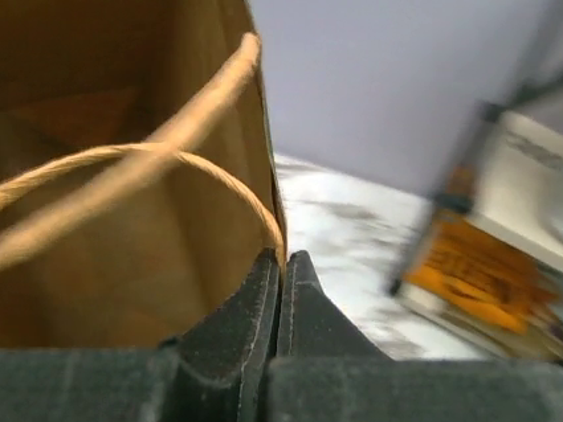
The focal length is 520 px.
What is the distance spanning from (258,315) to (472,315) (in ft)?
2.32

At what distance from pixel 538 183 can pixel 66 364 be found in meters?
0.69

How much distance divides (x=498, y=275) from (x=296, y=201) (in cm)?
32.8

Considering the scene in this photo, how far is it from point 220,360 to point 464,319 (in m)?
0.72

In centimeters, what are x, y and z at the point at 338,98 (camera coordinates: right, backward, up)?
(9.0, -80.7, 17.7)

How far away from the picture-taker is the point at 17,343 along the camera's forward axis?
0.874 feet

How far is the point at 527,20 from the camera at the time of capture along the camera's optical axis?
652mm

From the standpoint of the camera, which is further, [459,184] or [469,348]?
[469,348]

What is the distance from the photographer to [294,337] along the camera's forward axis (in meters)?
0.08

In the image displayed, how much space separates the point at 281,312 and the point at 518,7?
68.3 centimetres

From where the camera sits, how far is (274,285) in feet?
0.37

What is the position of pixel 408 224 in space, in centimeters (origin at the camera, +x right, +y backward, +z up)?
(21.5, -86.8, -2.2)

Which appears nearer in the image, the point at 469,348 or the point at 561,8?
the point at 561,8

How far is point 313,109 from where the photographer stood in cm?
82.8

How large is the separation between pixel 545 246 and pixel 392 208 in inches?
12.59

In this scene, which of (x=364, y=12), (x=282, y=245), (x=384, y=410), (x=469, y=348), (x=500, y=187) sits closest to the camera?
(x=384, y=410)

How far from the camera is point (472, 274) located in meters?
0.74

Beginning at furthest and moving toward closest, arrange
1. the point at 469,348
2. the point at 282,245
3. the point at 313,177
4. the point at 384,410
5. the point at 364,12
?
1. the point at 313,177
2. the point at 469,348
3. the point at 364,12
4. the point at 282,245
5. the point at 384,410

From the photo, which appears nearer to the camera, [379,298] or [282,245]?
[282,245]

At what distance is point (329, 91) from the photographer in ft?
2.62

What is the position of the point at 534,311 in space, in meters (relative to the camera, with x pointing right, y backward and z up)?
(0.366, -0.733, -0.146)

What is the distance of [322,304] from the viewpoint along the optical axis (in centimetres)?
10.0

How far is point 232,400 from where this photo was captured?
5.3 cm
